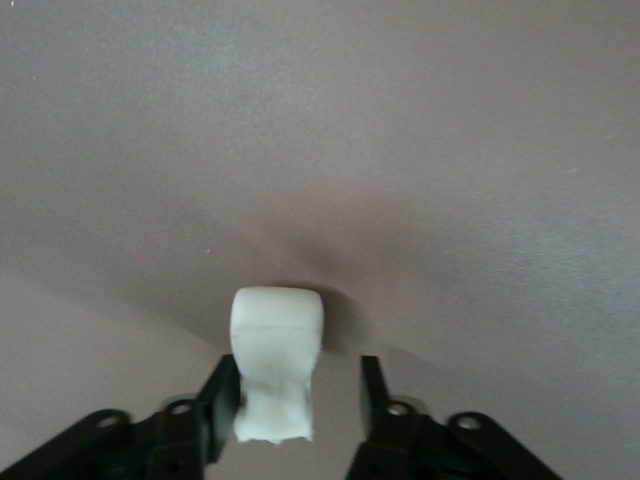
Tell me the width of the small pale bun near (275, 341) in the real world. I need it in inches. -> About 1.2 in across.
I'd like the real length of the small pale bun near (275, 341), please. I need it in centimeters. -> It's 6.0 cm long.
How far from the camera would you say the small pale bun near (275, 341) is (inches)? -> Maybe 5.7 in.
